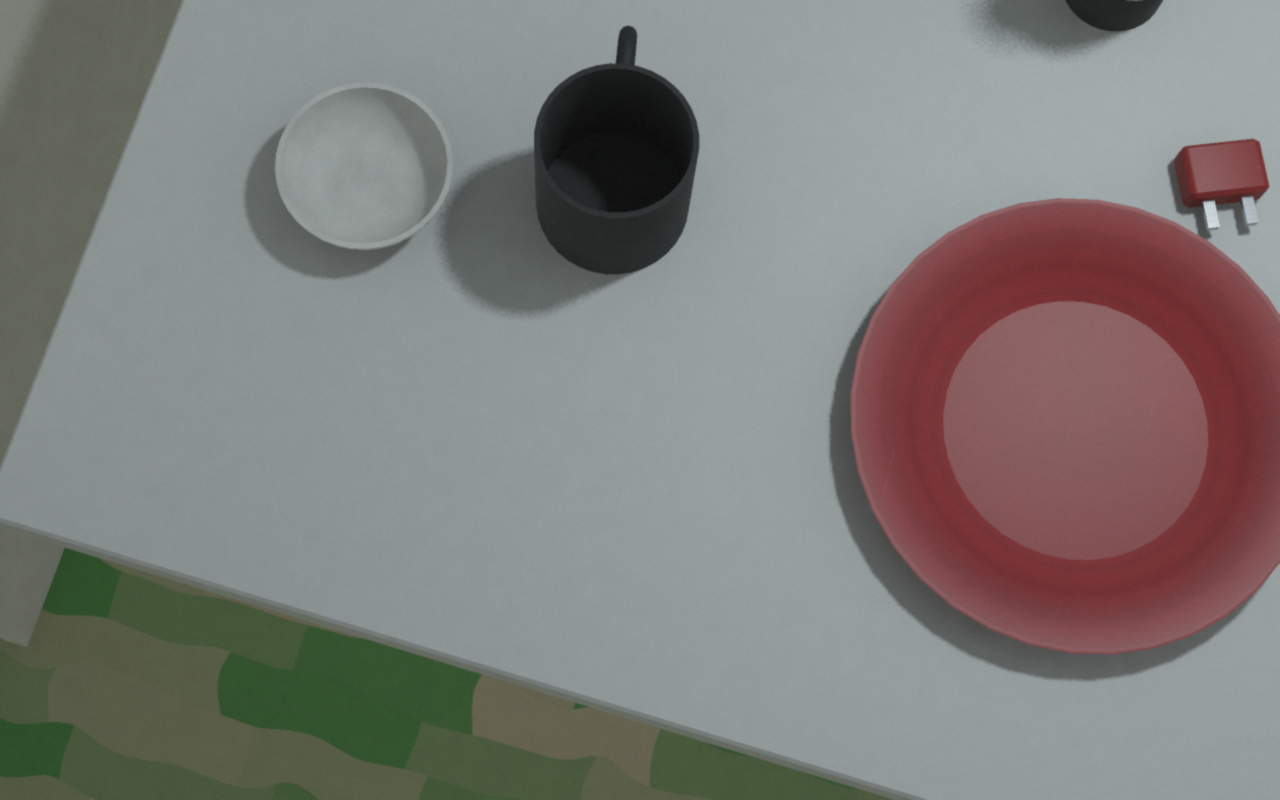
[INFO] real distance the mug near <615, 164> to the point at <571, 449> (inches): 6.4
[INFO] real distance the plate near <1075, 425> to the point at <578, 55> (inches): 13.6
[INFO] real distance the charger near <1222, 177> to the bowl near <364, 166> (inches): 18.6
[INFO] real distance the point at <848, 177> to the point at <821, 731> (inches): 12.1
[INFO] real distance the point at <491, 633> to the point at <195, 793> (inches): 33.4
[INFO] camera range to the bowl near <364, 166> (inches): 45.0
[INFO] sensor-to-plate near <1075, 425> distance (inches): 44.1
